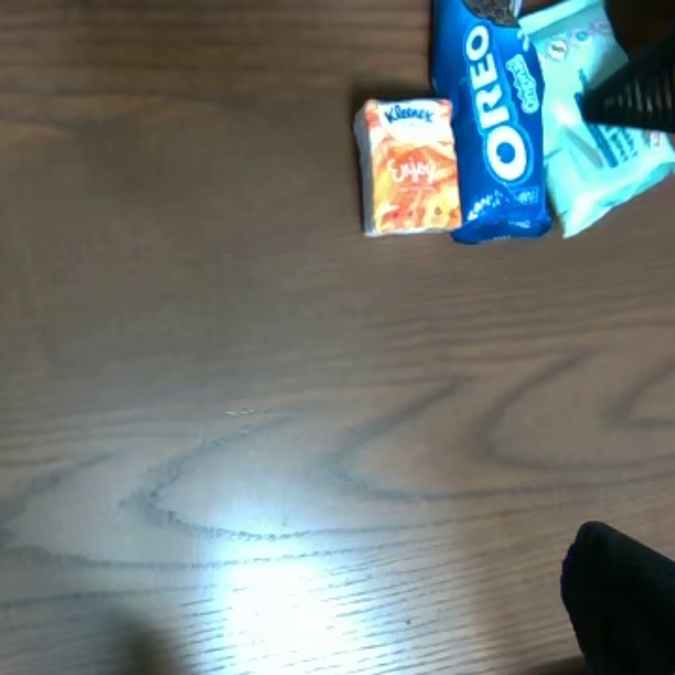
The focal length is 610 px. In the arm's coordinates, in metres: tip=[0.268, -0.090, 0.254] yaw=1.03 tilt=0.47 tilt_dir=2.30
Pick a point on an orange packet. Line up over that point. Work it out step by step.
Orange packet: at (403, 128)
Going straight down, the gripper lands at: (200, 391)
Error right in the image ≈ 0.107 m
Error up in the image ≈ 0.148 m
Image right, in the arm's axes = (cos(yaw), sin(yaw)) = (cos(1.03), sin(1.03)) = (0.515, 0.857)
Image up, in the arm's axes = (-sin(yaw), cos(yaw)) = (-0.857, 0.515)
Move = error right × image right + error up × image up = 0.107 × (0.515, 0.857) + 0.148 × (-0.857, 0.515) = (-0.072, 0.168) m
New position = tip + move = (0.268, -0.090) + (-0.072, 0.168) = (0.196, 0.078) m
Distance to move = √((-0.072)² + 0.168²) = 0.183 m
Lined up to begin with (within 0.02 m)? 0.183 ≥ 0.02, so no
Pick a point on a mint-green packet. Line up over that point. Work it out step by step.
Mint-green packet: at (608, 162)
Going straight down, the gripper lands at: (200, 391)
Error right in the image ≈ 0.229 m
Error up in the image ≈ 0.135 m
Image right, in the arm's axes = (cos(yaw), sin(yaw)) = (cos(1.03), sin(1.03)) = (0.515, 0.857)
Image up, in the arm's axes = (-sin(yaw), cos(yaw)) = (-0.857, 0.515)
Move = error right × image right + error up × image up = 0.229 × (0.515, 0.857) + 0.135 × (-0.857, 0.515) = (0.002, 0.266) m
New position = tip + move = (0.268, -0.090) + (0.002, 0.266) = (0.270, 0.176) m
Distance to move = √(0.002² + 0.266²) = 0.266 m
Lined up to begin with (within 0.02 m)? 0.266 ≥ 0.02, so no
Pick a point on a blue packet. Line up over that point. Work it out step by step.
Blue packet: at (486, 68)
Going straight down, the gripper lands at: (200, 391)
Error right in the image ≈ 0.155 m
Error up in the image ≈ 0.185 m
Image right, in the arm's axes = (cos(yaw), sin(yaw)) = (cos(1.03), sin(1.03)) = (0.515, 0.857)
Image up, in the arm's axes = (-sin(yaw), cos(yaw)) = (-0.857, 0.515)
Move = error right × image right + error up × image up = 0.155 × (0.515, 0.857) + 0.185 × (-0.857, 0.515) = (-0.079, 0.228) m
New position = tip + move = (0.268, -0.090) + (-0.079, 0.228) = (0.189, 0.138) m
Distance to move = √((-0.079)² + 0.228²) = 0.241 m
Lined up to begin with (within 0.02 m)? 0.241 ≥ 0.02, so no
